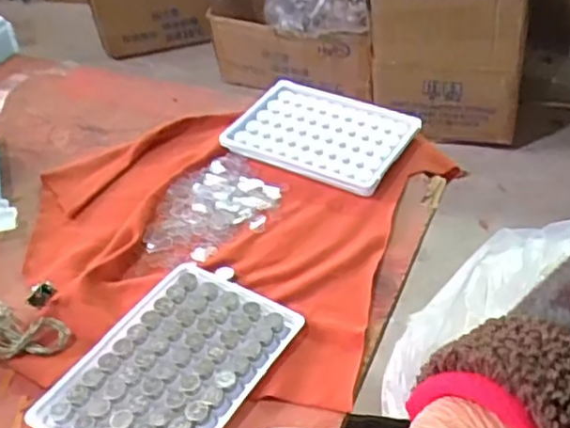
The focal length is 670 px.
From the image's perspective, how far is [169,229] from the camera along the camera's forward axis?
464 mm

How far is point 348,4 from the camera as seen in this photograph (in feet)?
5.107

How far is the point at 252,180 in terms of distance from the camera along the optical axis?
1.605 ft

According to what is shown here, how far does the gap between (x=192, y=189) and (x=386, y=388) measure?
0.508 m

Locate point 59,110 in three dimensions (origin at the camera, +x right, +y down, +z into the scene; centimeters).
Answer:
(-19.7, -9.0, 60.2)

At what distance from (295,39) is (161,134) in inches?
39.42

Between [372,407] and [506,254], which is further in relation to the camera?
[372,407]

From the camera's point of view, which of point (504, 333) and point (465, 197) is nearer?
point (504, 333)

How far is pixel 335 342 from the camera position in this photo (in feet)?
1.252

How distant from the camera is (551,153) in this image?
50.86 inches

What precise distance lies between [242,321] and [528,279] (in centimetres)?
51.1

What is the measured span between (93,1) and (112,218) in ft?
4.973

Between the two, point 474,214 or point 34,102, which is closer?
point 34,102

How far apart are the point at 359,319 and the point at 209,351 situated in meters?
0.089

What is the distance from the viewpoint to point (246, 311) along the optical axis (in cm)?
39.4

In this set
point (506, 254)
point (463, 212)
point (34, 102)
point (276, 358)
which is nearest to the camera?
point (276, 358)

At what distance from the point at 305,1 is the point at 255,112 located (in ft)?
3.424

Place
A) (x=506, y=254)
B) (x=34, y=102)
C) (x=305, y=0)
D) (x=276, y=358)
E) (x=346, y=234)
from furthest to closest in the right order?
(x=305, y=0) → (x=506, y=254) → (x=34, y=102) → (x=346, y=234) → (x=276, y=358)

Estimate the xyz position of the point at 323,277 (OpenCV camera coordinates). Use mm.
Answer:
(24, 40, 421)

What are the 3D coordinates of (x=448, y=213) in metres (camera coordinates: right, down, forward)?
(0.290, -0.002, 1.169)

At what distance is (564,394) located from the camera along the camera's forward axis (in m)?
0.242

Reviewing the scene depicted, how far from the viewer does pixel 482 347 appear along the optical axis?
0.267 m

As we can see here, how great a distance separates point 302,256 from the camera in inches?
17.19
